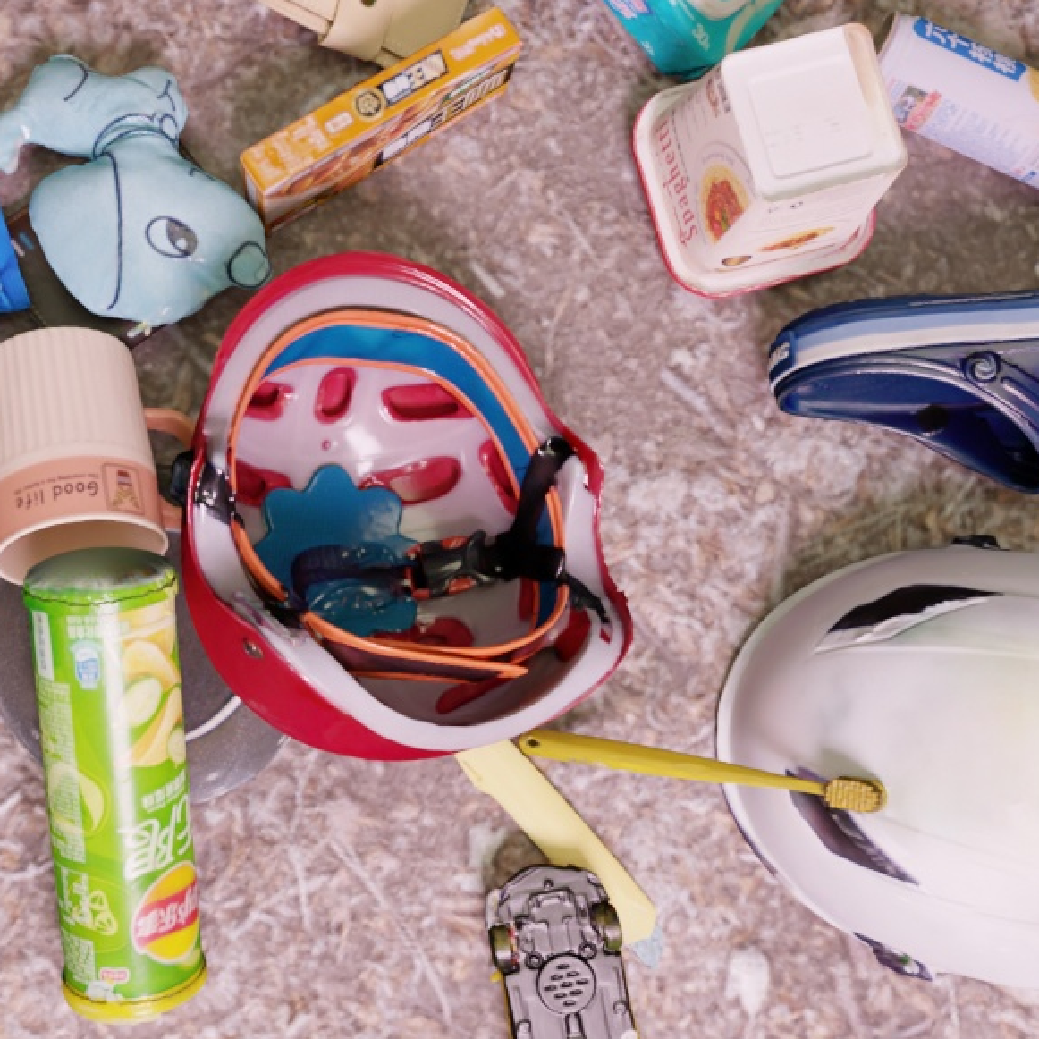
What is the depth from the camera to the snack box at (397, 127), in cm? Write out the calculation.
Edges: (248, 197), (519, 37)
Physical size across the line of sight ≈ 16.3 cm
Size in pixels = √((519 - 248)² + (197 - 37)²) = 315 px
Focal length ≈ 1640 px
Depth = focal length · physical size / size in pixels = 1640 · 16.3 / 315 = 84.9 cm
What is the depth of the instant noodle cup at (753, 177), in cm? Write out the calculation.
Edges: (646, 202), (899, 129)
Physical size across the line of sight ≈ 13.3 cm
Size in pixels = √((899 - 646)² + (202 - 129)²) = 263 px
Depth = focal length · physical size / size in pixels = 1640 · 13.3 / 263 = 82.9 cm
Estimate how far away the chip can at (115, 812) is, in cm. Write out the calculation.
Edges: (97, 547), (133, 1021)
Physical size across the line of sight ≈ 22.5 cm
Size in pixels = √((133 - 97)² + (1021 - 547)²) = 475 px
Depth = focal length · physical size / size in pixels = 1640 · 22.5 / 475 = 77.7 cm
